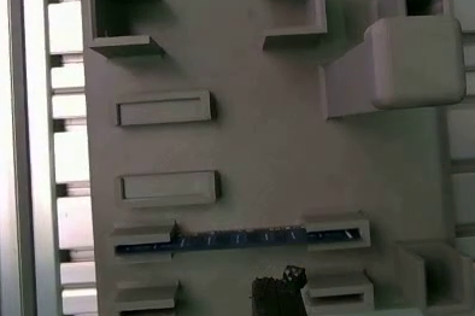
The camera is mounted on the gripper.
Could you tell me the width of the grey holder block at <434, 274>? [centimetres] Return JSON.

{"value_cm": 3.9}

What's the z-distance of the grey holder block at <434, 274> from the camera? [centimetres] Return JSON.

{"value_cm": 26.5}

